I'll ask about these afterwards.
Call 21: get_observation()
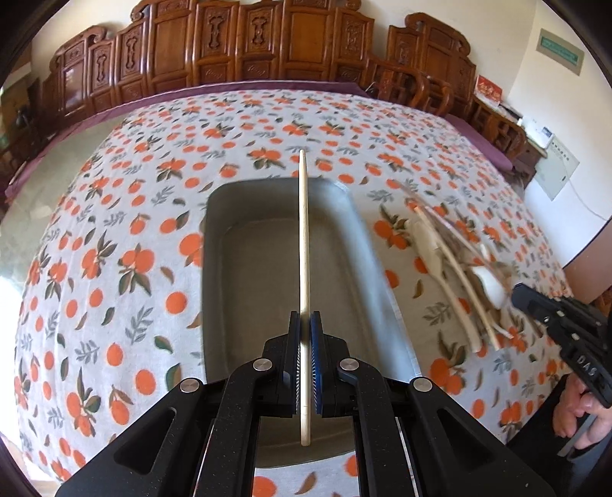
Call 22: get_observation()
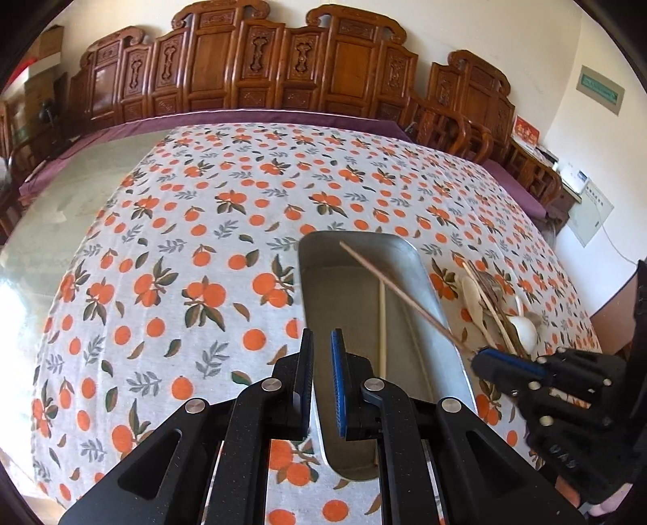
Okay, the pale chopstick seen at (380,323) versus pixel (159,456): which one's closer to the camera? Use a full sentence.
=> Weighing the pale chopstick seen at (380,323) against pixel (159,456) for camera distance, the nearer is pixel (159,456).
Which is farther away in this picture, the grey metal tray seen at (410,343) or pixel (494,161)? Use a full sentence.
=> Looking at the grey metal tray seen at (410,343) and pixel (494,161), the one further back is pixel (494,161).
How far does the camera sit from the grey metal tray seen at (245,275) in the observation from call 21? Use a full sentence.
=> The depth of the grey metal tray seen at (245,275) in the observation from call 21 is 8.0 inches.
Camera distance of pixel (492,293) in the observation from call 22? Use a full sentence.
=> Along the camera's viewing axis, pixel (492,293) in the observation from call 22 is 11.0 inches out.
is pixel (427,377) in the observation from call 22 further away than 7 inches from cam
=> Yes.
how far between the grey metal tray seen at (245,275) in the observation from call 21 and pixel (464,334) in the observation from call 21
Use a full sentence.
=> Measured point to point, the grey metal tray seen at (245,275) in the observation from call 21 and pixel (464,334) in the observation from call 21 are 8.9 inches apart.
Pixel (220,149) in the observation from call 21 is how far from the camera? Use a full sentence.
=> The estimated depth of pixel (220,149) in the observation from call 21 from the camera is 12.3 inches.
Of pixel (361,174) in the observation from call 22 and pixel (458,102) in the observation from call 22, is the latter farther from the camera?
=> Yes.
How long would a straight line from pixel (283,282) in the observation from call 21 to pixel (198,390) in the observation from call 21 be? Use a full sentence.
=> distance from pixel (283,282) in the observation from call 21 to pixel (198,390) in the observation from call 21 is roughly 5.6 inches
